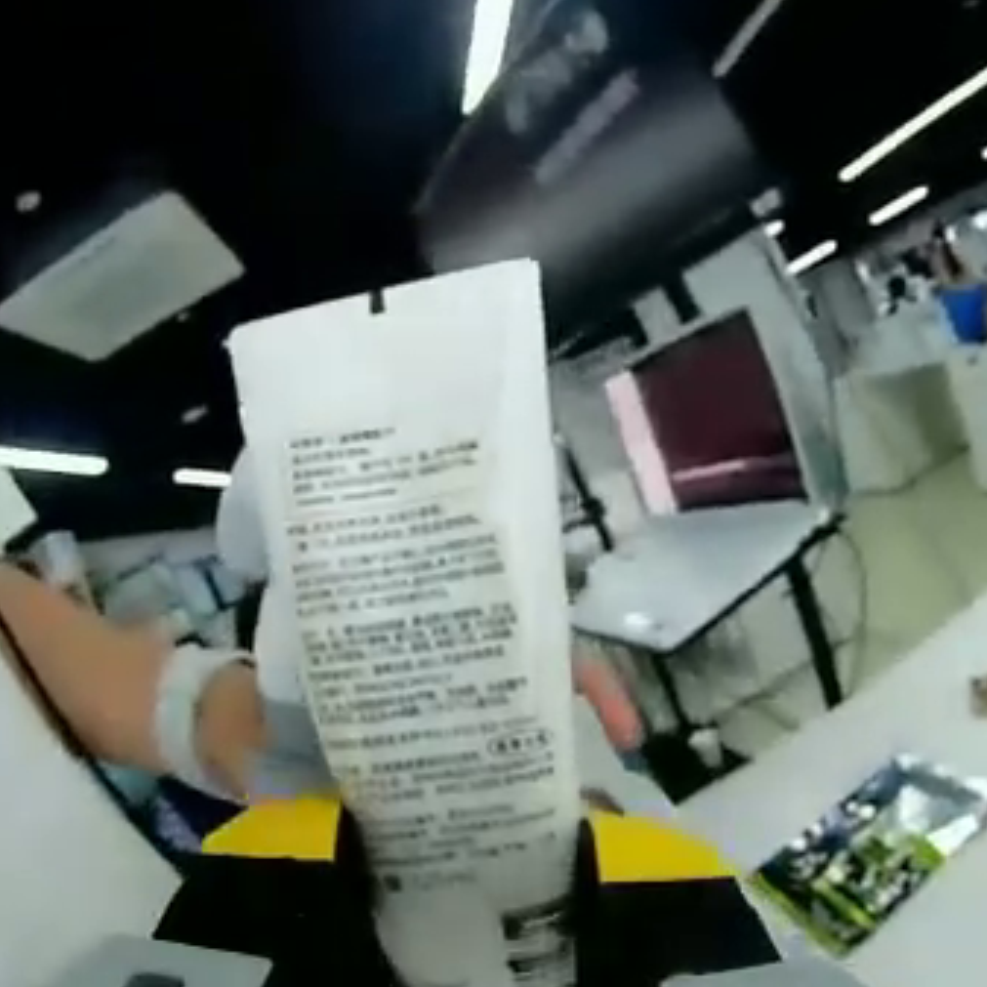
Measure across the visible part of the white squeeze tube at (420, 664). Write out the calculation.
Real span ≈ 4.0 cm
Endpoints: (298, 676), (569, 651)
Span in the image = √((569 - 298)² + (676 - 651)²) = 272 px
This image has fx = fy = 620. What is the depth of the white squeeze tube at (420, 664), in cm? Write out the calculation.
Distance = focal length · real span / span in the image = 620 · 4.0 / 272 = 9.1 cm
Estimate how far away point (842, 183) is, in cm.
371.0
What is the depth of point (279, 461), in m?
0.087
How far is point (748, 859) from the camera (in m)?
0.362
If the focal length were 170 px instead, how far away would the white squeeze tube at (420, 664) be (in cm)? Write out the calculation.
Distance = focal length · real span / span in the image = 170 · 4.0 / 272 = 2.5 cm
